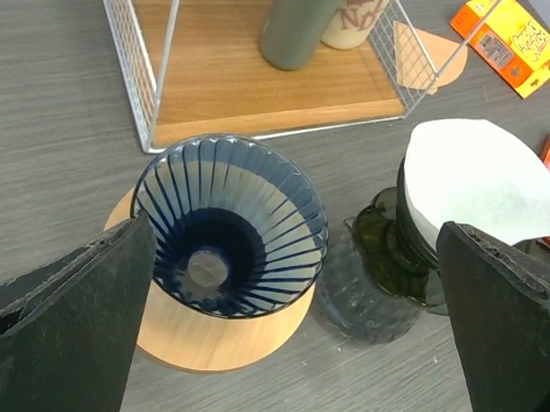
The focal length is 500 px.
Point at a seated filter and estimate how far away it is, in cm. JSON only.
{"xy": [228, 198], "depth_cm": 28.2}
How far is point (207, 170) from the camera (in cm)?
26.6
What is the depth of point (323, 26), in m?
0.50
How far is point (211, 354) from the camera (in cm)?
24.9
